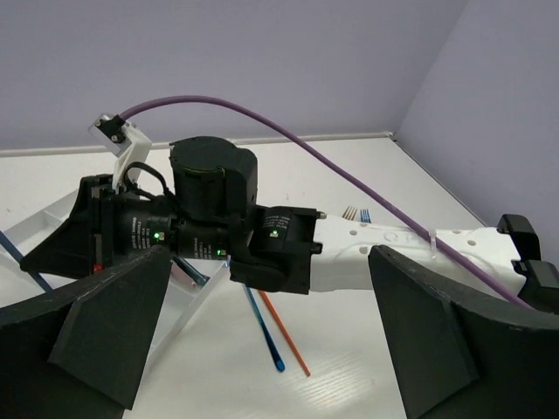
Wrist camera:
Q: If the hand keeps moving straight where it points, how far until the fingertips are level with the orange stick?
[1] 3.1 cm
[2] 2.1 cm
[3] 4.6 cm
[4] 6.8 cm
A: [4] 6.8 cm
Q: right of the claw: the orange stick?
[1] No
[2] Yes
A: [2] Yes
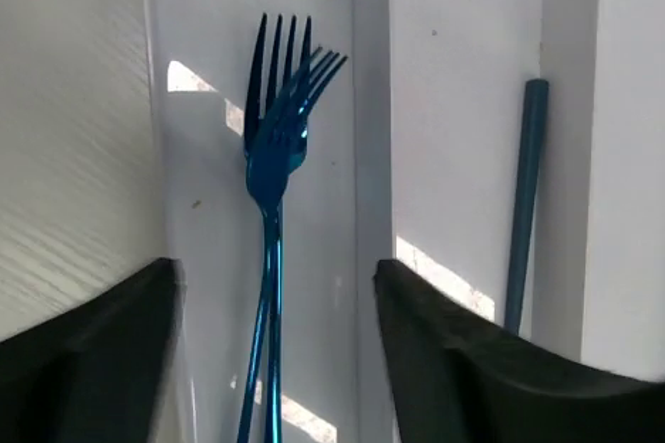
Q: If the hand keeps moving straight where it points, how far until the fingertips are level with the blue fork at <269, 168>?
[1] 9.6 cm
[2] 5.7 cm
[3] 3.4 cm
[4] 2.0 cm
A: [2] 5.7 cm
